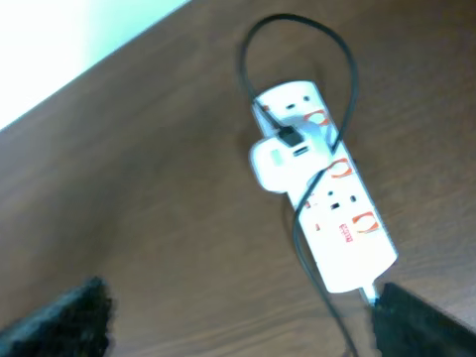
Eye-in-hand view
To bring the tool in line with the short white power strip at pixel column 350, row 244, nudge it right.
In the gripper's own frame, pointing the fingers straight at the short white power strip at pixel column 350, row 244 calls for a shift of 3.6 in to the right and 3.9 in down.
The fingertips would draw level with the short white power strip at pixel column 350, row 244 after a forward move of 6.3 in.
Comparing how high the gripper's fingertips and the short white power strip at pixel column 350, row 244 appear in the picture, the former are lower.
